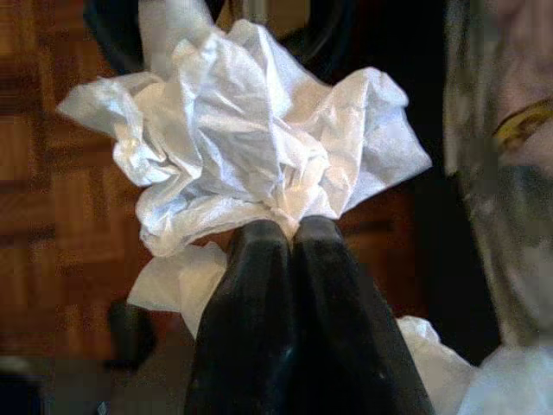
camera to the crumpled white tissue at pixel x=251, y=147 distance pls

0.099 metres.

Who is nearer to the camera, the surface at x=278, y=180 or the surface at x=481, y=72?

The surface at x=278, y=180.

How much farther off is the surface at x=9, y=277 than the surface at x=132, y=162?

0.589 metres.

What distance is the surface at x=149, y=170 from the camera at?

0.100 metres.

